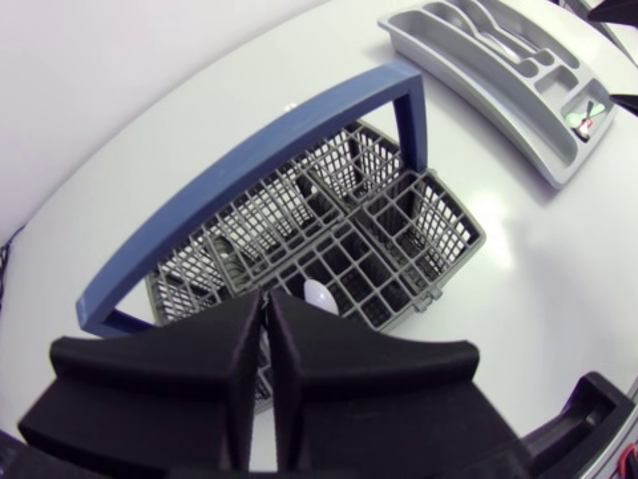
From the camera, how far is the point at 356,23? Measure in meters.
Approximately 0.476 m.
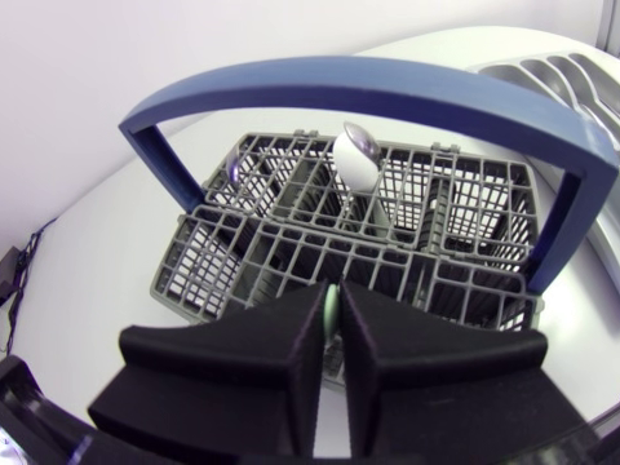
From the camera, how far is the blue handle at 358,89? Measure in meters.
Approximately 0.061 m.
